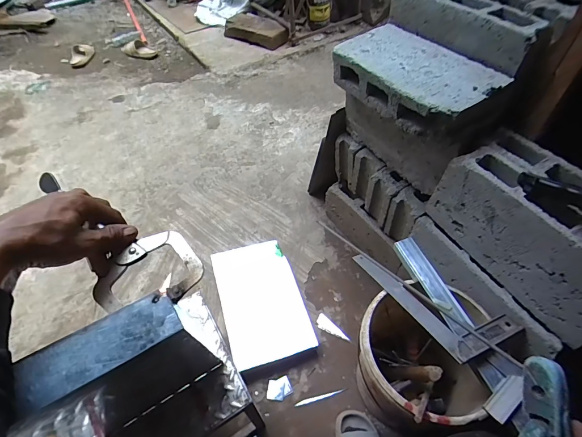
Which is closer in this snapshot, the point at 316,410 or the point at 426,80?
the point at 426,80

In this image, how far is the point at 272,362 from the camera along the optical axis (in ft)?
3.283

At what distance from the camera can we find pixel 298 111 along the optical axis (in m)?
1.887

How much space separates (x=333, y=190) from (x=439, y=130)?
1.904ft

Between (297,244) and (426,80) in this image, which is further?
(297,244)

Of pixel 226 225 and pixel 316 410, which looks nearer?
pixel 316 410

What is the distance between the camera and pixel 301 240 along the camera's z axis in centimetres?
130.6

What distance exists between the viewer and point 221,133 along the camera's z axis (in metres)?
1.763

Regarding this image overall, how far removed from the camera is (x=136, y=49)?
2.390 metres

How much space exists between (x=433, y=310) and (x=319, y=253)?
591mm

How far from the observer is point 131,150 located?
1704mm

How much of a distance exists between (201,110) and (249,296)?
128.2 centimetres

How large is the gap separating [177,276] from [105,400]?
59.4 cm

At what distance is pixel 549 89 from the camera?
652 mm

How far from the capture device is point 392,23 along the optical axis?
88.4 centimetres

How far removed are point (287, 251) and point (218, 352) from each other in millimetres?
593

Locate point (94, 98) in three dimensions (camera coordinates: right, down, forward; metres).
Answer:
(-1.231, -0.751, 2.022)

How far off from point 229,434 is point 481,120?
1.037m

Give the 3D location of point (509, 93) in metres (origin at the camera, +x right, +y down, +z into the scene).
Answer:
(0.471, -0.269, 0.697)

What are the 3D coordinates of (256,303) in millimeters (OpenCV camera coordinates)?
(-117, 286, 1087)

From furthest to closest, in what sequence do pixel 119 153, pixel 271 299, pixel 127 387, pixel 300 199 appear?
pixel 119 153 > pixel 300 199 > pixel 271 299 > pixel 127 387

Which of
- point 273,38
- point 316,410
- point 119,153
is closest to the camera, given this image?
point 316,410

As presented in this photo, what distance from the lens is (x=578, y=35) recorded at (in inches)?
22.95
